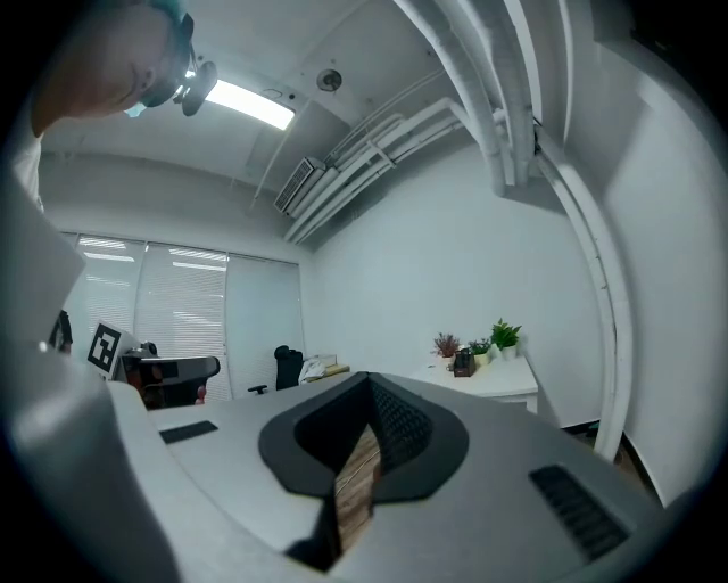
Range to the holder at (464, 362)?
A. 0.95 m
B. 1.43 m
A
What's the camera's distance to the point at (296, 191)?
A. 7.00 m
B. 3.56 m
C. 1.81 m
C
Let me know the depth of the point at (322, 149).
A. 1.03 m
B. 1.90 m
B
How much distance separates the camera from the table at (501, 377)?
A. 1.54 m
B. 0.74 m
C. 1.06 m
B
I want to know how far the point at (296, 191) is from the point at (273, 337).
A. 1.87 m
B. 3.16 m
A
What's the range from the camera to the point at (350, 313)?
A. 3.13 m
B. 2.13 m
B
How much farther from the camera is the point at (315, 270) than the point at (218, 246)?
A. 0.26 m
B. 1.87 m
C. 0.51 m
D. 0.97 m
D
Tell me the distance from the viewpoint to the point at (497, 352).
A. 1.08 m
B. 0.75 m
A
